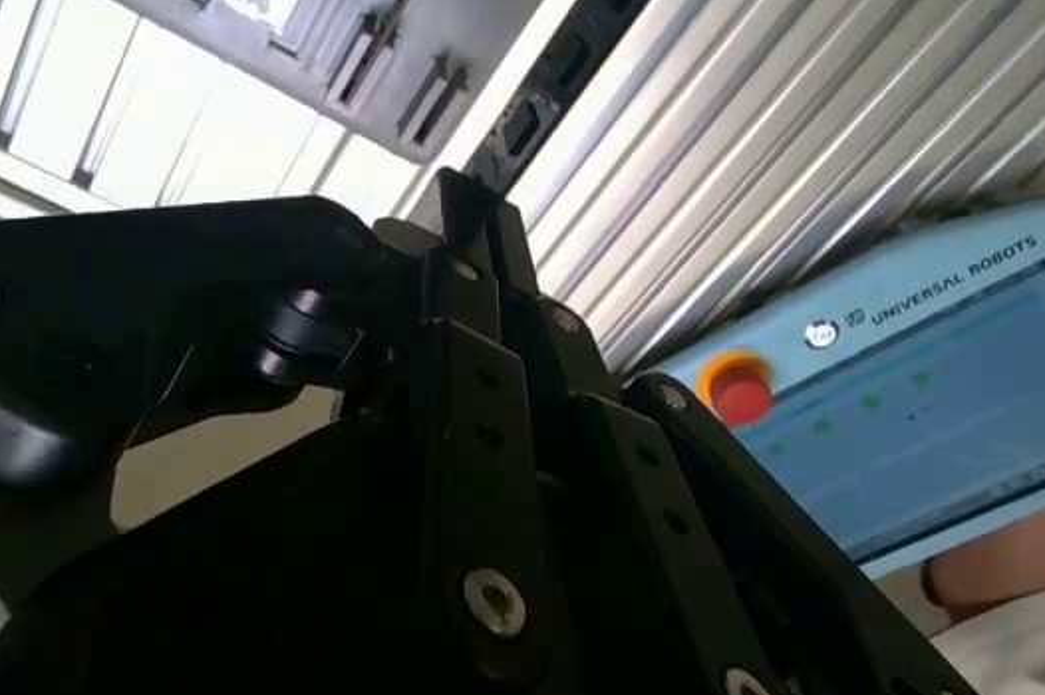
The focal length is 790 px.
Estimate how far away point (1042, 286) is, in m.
0.380
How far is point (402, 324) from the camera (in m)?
0.111
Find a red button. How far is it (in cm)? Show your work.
Pixel: (740, 388)
Endpoints: (721, 370), (758, 420)
Size in pixels = sqrt((758 - 721)**2 + (420 - 370)**2) = 62 px
Actual size ~ 3.0 cm
Distance = focal length * actual size / size in pixels = 790 * 3.0 / 62 = 38.2 cm
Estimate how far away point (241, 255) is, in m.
0.096
